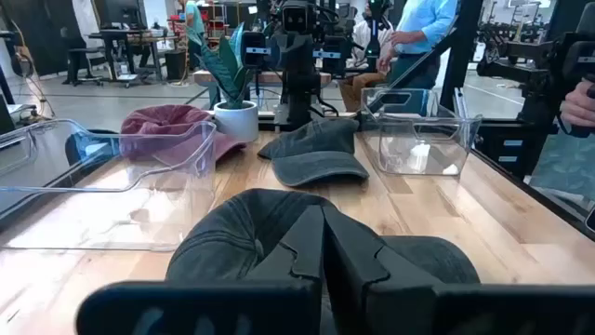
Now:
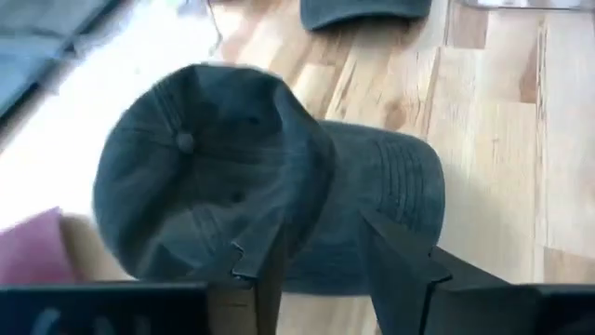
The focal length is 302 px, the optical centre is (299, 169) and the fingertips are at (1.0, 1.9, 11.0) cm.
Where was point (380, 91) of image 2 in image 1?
[368, 219]
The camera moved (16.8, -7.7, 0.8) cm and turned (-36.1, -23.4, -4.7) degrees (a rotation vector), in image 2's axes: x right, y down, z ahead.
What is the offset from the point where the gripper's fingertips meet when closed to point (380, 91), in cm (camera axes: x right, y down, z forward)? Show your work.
In image 1: (368, 219)
Lens distortion: small
Without the rotation = (368, 219) rotated by (36.1, 23.4, 4.7) degrees = (546, 17)
Disparity in x = 546 - 380 = 166 px
Pixels from centre = 546 - 299 = 247 px
Depth = (focal length × move right - pixels from centre × move ahead) / disparity = (302 × 16.8 - 247 × 0.8) / 166 = (5073.6 - 197.6) / 166 = 4876 / 166 = 29.4 cm
Right of the camera = (x - centre x) × depth / focal length = (380 - 299) × 29.4 / 302 = 7.9 cm
Down from the camera = (y - centre y) × depth / focal length = (91 - 169) × 29.4 / 302 = -7.6 cm
Offset = (right, down, depth) - fingertips = (7.9, -7.6, 29.4) - (1.0, 1.9, 11.0) = (6.9, -9.5, 18.4) cm
Between the fingers? no
